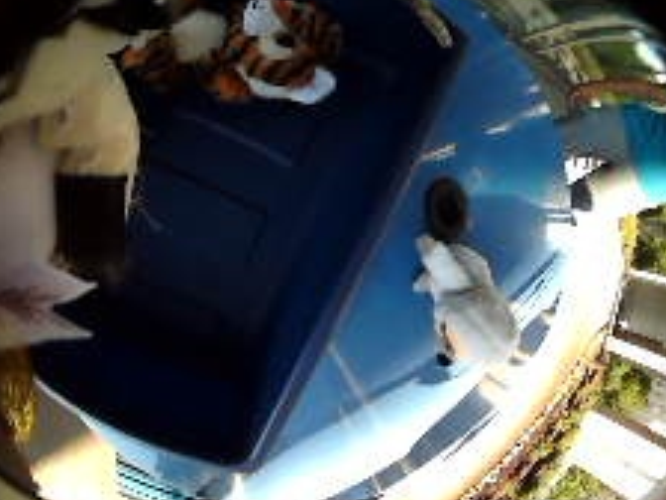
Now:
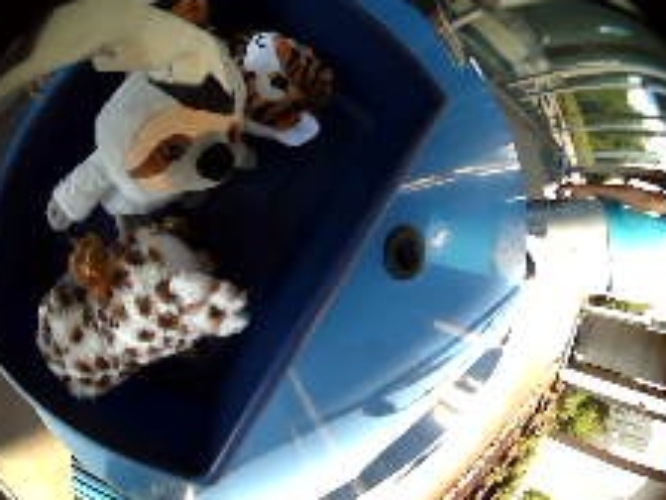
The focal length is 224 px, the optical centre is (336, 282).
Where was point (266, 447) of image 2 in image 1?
[312, 427]
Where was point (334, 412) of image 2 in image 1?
[381, 387]
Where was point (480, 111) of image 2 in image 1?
[502, 58]
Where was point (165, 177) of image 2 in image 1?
moved
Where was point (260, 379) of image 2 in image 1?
[296, 347]
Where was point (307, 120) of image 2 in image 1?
[321, 75]
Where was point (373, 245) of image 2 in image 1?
[410, 201]
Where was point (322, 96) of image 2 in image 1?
[333, 49]
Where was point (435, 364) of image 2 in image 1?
hidden
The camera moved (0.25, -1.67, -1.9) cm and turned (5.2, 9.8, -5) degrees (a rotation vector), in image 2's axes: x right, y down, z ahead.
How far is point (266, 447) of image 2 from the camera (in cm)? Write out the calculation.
In image 1: (312, 427)
Lens distortion: too large to triangulate
Depth by eye ≈ 23.7 cm
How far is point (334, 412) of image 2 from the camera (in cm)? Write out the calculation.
In image 1: (381, 387)
Lens distortion: too large to triangulate
Depth by eye ≈ 27.7 cm
